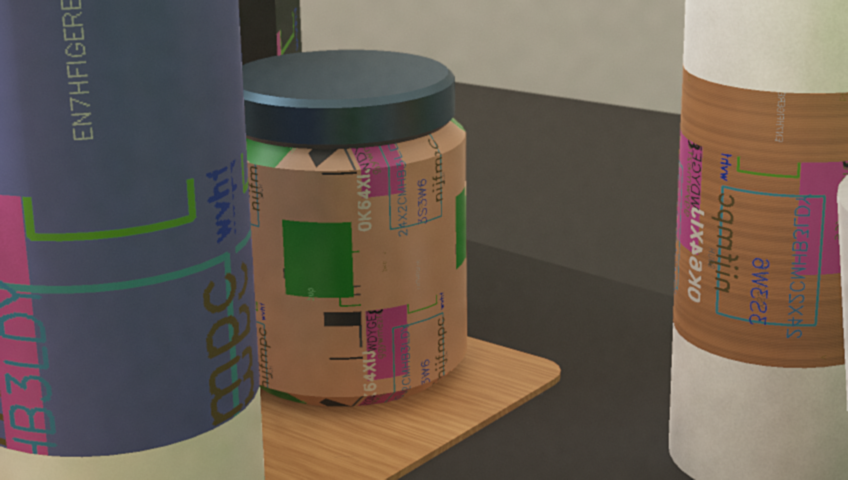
Could you estimate how far pixel 99,302 is from the camera? (Unit: centimeters) Answer in JSON.
Answer:
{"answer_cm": 35.6}
Estimate the camera's range to the jar at 355,224. (Unit: centimeters) Answer in JSON.
Answer:
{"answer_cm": 46.0}
how far between the jar at 355,224 and pixel 620,427
(Unit: centimeters) Answer in JSON.
Answer:
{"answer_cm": 10.2}
Calculate the distance from pixel 173,63 to pixel 368,15. (Unit: centimeters) Answer in JSON.
Answer:
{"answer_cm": 368.5}
How much distance separates the camera from pixel 267,273? (Unit: centimeters) Answer in JSON.
Answer:
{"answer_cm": 47.2}
Quick one: depth of pixel 620,427? (Unit: centimeters) Answer in JSON.
Answer:
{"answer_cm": 47.4}
How far does the camera sit from pixel 173,63? (Unit: centimeters) Answer in JSON.
Answer:
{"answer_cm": 34.8}
